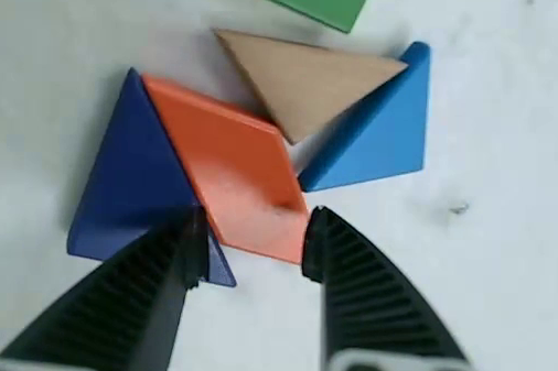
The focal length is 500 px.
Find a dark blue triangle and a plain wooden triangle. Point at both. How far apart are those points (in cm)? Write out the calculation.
Dark blue triangle: at (136, 186), depth ≈ 12.2 cm
Plain wooden triangle: at (312, 80), depth ≈ 11.9 cm
Difference across the image ≈ 4.9 cm
Depth difference = 12.2 - 11.9 = 0.3 cm
Distance = sqrt(difference across the image^2 + depth difference^2) = sqrt(4.9^2 + 0.3^2) = 4.9 cm
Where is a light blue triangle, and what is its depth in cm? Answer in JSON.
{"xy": [378, 135], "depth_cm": 13.1}
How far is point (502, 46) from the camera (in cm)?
14.4
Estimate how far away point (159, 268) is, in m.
0.107
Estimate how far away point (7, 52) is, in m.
0.114
